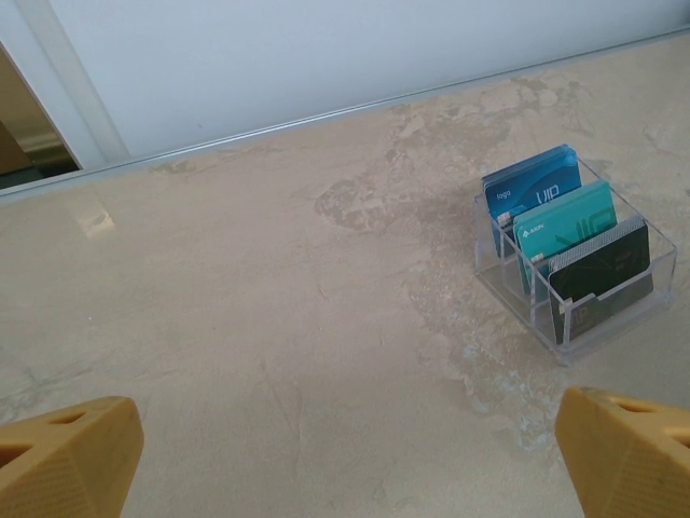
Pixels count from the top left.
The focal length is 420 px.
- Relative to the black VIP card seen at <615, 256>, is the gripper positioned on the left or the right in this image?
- Left
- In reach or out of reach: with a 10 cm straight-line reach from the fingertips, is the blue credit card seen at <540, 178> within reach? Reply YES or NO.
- NO
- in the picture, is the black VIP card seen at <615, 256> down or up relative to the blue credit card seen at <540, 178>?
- Down
